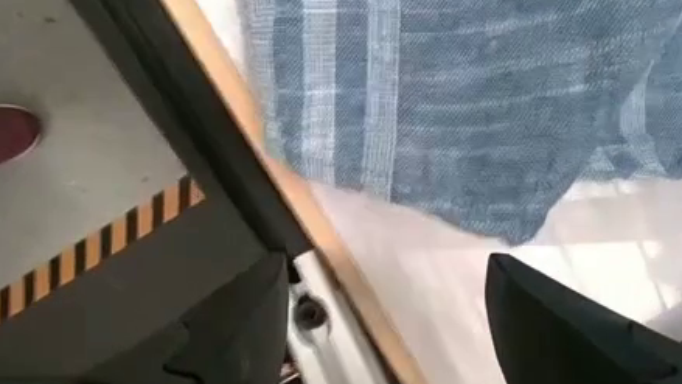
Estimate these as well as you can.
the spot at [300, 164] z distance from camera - 5.9 inches
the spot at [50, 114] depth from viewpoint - 33.5 inches
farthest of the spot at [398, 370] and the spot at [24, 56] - the spot at [24, 56]
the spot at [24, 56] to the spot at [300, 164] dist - 34.4 inches
